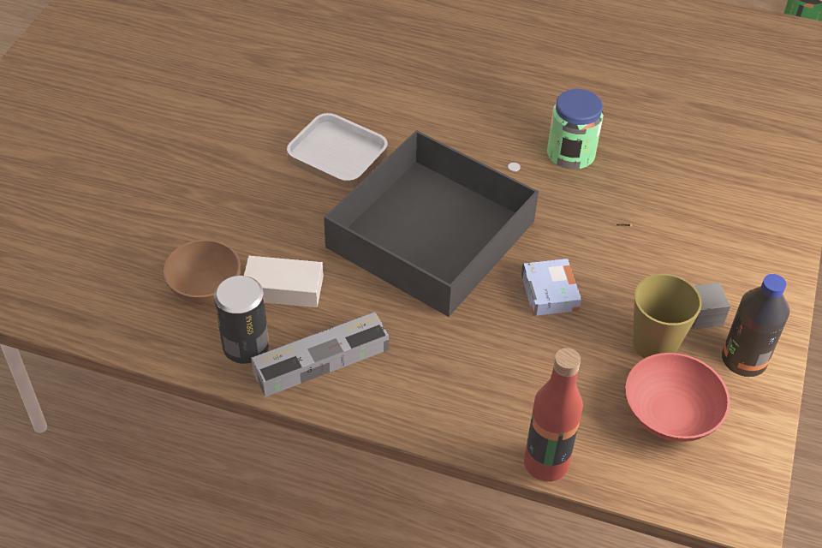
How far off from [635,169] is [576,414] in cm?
61.8

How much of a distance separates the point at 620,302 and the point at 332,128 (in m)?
0.574

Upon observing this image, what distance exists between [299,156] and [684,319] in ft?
2.225

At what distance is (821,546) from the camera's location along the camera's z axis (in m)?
2.422

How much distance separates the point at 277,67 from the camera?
207.7 cm

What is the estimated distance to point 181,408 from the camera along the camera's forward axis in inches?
102.72

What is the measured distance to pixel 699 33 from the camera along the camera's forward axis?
216.5 cm

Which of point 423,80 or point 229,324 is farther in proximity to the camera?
point 423,80

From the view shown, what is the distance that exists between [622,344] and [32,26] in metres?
1.219

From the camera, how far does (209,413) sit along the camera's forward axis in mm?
2602

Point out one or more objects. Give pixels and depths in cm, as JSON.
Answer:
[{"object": "can", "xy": [241, 318], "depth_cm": 157.5}, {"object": "bowl", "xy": [199, 270], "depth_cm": 175.8}]

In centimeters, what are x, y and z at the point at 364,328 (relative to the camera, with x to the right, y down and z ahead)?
(-6.6, 7.6, 165.5)

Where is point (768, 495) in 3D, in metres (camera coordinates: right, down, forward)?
(0.467, 0.289, 1.537)

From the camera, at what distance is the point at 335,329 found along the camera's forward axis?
65.06 inches

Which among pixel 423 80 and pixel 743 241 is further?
pixel 423 80

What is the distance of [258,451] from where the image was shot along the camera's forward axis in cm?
254.0

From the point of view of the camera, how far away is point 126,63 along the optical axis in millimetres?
2074

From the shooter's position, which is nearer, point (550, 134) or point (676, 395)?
point (676, 395)
